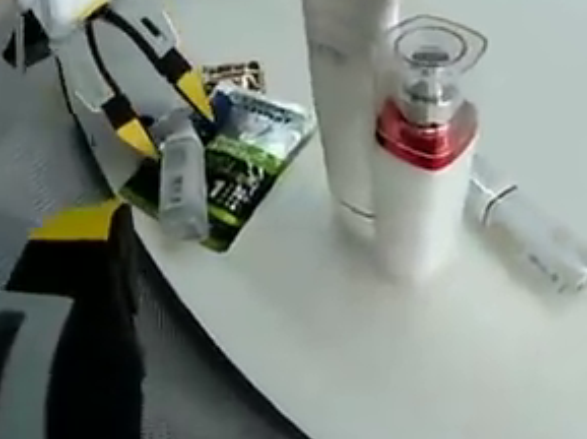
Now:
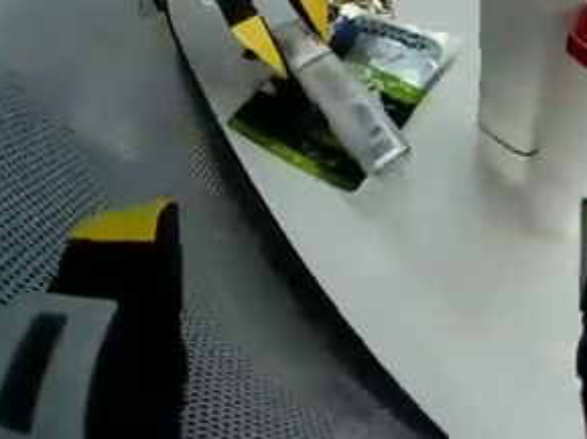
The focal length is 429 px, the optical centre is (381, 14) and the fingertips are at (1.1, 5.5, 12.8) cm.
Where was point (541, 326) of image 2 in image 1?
[399, 360]
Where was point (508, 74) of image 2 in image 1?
[341, 153]
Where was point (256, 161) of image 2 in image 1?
[144, 226]
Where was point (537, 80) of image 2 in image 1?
[363, 159]
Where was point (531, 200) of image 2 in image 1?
[381, 253]
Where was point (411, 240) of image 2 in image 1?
[282, 291]
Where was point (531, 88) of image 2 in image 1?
[361, 165]
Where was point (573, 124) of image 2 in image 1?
[393, 198]
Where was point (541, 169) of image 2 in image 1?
[382, 230]
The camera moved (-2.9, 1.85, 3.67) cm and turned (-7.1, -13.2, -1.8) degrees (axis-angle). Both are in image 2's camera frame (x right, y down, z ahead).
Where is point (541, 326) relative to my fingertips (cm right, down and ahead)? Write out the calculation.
In image 1: (399, 360)
Lens distortion: too large to triangulate
Depth ~ 15.5 cm
Right of the camera ~ 7.7 cm
Down from the camera ~ 15.0 cm
Offset = (right, down, depth) - fingertips = (7.7, 15.0, 15.5) - (1.1, 5.5, 12.8) = (6.6, 9.5, 2.7) cm
Is that point where the fingertips would close? no
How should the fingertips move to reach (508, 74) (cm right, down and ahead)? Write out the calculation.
In image 1: (341, 153)
Lens distortion: too large to triangulate
Depth ~ 18.8 cm
Right of the camera ~ 5.8 cm
Down from the camera ~ 2.7 cm
Offset = (right, down, depth) - fingertips = (5.8, 2.7, 18.8) - (1.1, 5.5, 12.8) = (4.7, -2.8, 6.0) cm
Is that point where the fingertips would close? no
